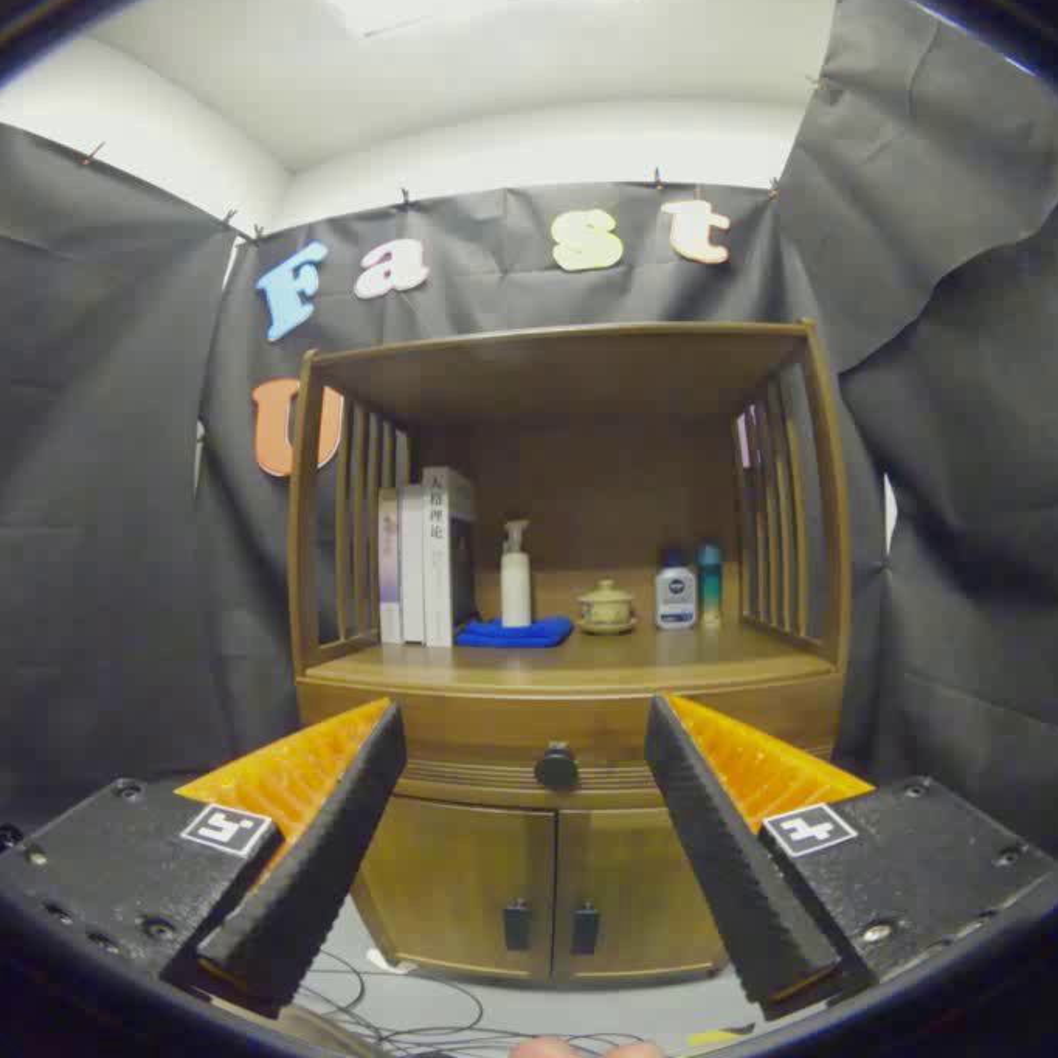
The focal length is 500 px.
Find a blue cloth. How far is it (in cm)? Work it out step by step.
Pixel: (543, 633)
Edge pixels: (458, 636), (569, 631)
Size in pixels = √((569 − 458)² + (636 − 631)²) = 111 px
Physical size ≈ 14.8 cm
Distance = focal length × physical size ÷ size in pixels = 500 × 14.8 ÷ 111 = 66.7 cm
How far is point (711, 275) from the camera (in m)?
1.119
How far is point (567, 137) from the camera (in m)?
1.506
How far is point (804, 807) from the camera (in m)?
0.073
